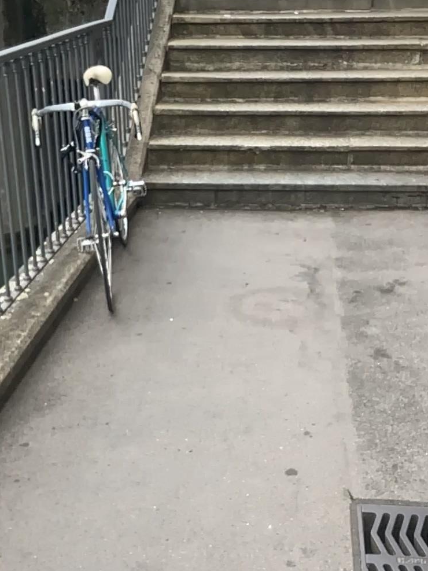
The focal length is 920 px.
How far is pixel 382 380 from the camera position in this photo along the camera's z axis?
3.46m

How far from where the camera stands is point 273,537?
2530mm

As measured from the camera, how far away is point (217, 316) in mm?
4069

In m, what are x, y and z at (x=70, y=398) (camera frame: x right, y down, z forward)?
(-0.52, 0.41, 3.34)

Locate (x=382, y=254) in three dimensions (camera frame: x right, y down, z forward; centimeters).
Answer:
(88, -16, 483)

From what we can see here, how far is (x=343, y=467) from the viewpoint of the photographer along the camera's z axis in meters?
2.87

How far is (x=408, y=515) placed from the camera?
8.70 feet

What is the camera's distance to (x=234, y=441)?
3023 millimetres

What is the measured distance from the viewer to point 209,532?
2557 mm

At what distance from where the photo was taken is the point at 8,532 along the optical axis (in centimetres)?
256

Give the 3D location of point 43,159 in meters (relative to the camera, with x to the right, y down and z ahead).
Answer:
(-0.78, -0.57, 4.26)

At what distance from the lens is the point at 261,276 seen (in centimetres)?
455
